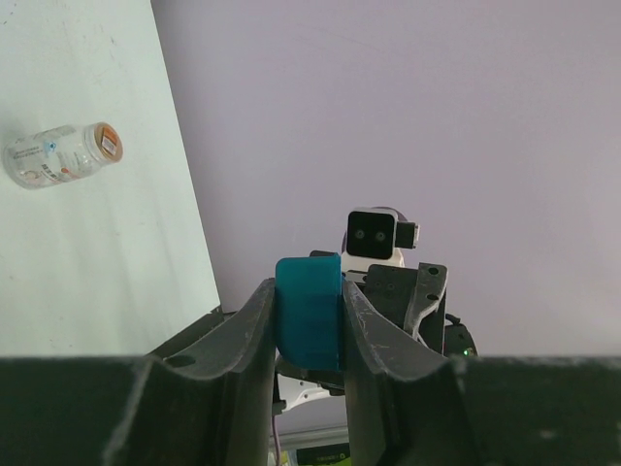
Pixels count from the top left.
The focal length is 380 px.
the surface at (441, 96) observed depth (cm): 78.0
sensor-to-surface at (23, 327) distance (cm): 33.8
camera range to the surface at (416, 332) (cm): 25.8
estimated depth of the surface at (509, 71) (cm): 76.6
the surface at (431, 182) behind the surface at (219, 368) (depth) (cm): 73.0
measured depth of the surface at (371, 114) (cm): 79.2
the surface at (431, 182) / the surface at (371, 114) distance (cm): 19.2
